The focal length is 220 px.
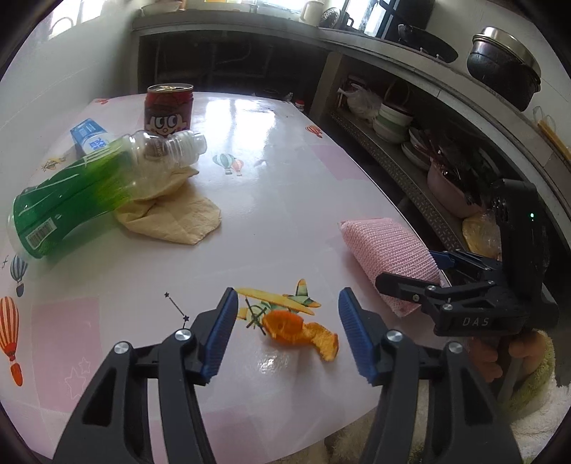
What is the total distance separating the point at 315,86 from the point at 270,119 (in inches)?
43.69

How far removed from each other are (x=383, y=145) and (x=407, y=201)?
24.8cm

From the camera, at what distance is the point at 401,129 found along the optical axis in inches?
29.02

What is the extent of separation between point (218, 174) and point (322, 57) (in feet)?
4.284

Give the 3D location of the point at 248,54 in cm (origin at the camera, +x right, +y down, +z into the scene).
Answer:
(-23.2, -115.9, 98.9)

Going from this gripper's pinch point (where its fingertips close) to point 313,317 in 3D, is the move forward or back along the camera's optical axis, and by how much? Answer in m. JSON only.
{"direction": "forward", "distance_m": 0.039}

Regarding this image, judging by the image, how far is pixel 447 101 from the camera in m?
0.404

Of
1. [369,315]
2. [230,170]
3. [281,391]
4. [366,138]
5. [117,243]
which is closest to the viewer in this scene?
[369,315]

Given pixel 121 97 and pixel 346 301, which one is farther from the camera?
pixel 121 97

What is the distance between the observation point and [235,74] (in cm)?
108.6

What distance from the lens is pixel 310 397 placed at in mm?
128

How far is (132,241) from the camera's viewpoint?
6.59 inches

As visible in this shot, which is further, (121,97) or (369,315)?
(121,97)

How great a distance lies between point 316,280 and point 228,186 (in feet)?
0.465

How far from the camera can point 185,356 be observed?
68 millimetres

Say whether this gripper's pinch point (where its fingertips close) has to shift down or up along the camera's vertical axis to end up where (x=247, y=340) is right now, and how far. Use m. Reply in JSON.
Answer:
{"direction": "down", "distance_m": 0.037}

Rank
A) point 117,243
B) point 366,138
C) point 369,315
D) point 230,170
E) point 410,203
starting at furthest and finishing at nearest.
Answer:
1. point 366,138
2. point 410,203
3. point 230,170
4. point 117,243
5. point 369,315

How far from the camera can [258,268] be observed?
18.6cm

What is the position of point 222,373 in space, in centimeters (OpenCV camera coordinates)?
(-4.3, 9.1, 12.6)

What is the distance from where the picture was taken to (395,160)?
69.8 cm

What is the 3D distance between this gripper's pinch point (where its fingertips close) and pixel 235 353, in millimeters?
57

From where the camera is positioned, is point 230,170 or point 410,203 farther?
point 410,203

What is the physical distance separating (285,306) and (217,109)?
41.1 cm

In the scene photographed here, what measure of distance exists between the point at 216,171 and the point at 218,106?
0.252 metres

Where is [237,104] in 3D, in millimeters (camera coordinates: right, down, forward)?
(-107, -304, 415)

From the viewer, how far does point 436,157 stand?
530 mm

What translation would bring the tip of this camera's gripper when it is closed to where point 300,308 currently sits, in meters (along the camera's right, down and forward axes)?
(0.012, 0.020, 0.041)
